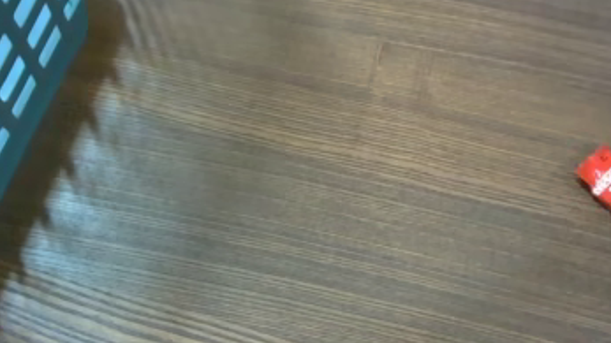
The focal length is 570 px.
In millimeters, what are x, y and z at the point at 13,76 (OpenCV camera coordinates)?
(-164, -53, 316)

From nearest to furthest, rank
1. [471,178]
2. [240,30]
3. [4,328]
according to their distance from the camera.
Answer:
[4,328]
[471,178]
[240,30]

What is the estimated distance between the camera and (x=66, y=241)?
36.0 cm

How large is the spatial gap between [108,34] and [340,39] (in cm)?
16.9

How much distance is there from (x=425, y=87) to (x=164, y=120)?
0.18 meters

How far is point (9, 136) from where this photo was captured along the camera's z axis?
33.8 centimetres

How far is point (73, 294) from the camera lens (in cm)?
34.8

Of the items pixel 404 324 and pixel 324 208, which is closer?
pixel 404 324

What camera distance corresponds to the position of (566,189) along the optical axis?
1.262 ft

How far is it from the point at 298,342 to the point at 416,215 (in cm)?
11.1

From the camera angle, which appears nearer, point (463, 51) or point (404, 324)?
point (404, 324)

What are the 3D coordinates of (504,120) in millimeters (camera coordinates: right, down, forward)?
(137, -35, 401)

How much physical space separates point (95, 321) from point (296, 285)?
125mm

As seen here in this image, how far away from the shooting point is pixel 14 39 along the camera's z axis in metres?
0.31

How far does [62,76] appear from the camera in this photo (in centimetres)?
39.2

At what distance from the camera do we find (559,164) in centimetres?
39.1

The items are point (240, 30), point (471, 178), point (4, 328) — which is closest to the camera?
point (4, 328)

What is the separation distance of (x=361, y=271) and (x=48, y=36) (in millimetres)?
241

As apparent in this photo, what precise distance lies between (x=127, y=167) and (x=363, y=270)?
0.17 m

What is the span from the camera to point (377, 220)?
37.2 cm

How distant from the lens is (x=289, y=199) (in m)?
0.38

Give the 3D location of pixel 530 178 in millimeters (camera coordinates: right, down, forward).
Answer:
(150, 5, 386)

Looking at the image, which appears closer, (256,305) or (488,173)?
(256,305)
